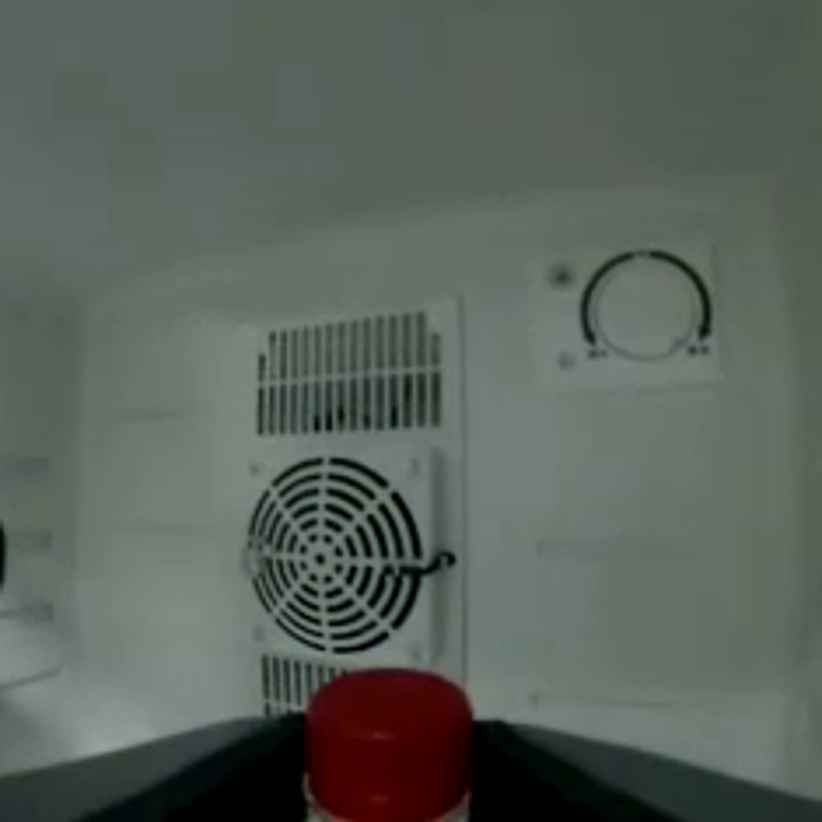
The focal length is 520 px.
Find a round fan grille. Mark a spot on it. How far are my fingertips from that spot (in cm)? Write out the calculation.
Where the fingertips would meet: pixel (364, 707), depth ≈ 10.7 cm
Round fan grille: pixel (337, 561), depth ≈ 20.5 cm
Forward = object depth − fingertip depth = 20.5 − 10.7 = 9.8 cm
Right of the fingertips ≈ -1.7 cm
Down from the fingertips ≈ -1.3 cm
Distance = √(forward² + right² + down²) = √(9.8² + (-1.7)² + (-1.3)²) = 10.0 cm
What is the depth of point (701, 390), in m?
0.165
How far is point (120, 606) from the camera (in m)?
0.269
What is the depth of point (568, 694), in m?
0.174
